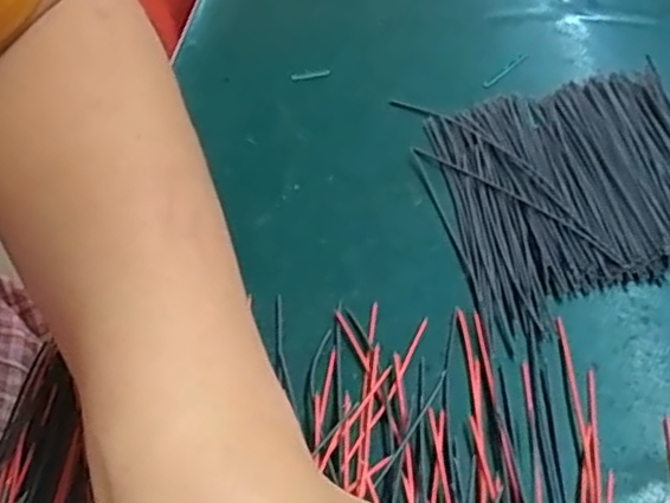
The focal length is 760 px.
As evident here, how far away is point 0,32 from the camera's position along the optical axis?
0.815ft

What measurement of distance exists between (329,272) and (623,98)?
0.186m

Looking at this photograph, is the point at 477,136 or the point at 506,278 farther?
the point at 477,136

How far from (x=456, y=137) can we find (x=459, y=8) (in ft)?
0.425

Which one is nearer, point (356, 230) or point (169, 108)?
point (169, 108)

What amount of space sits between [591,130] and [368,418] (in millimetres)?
191

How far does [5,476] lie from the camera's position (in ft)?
0.848

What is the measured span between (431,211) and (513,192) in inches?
1.50

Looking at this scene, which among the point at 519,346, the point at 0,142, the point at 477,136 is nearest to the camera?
the point at 0,142

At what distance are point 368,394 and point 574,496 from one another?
0.079 metres

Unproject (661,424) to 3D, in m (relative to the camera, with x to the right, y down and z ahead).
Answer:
(0.118, 0.062, 0.267)

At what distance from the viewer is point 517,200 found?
337 mm

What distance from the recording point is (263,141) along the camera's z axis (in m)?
0.379

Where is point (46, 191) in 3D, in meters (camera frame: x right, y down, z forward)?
(-0.083, -0.017, 0.224)

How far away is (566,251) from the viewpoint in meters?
0.317

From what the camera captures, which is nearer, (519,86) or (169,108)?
(169,108)

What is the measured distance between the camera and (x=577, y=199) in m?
0.335

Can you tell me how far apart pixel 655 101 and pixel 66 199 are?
0.970 ft

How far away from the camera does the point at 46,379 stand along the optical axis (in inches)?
11.20

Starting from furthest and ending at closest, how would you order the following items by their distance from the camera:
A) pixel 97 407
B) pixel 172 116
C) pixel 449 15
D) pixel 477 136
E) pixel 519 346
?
pixel 449 15 → pixel 477 136 → pixel 519 346 → pixel 172 116 → pixel 97 407

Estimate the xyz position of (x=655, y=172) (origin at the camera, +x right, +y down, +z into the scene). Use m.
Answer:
(0.147, -0.036, 0.343)

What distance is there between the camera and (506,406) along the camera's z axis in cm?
27.5

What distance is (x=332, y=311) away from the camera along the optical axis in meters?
0.305
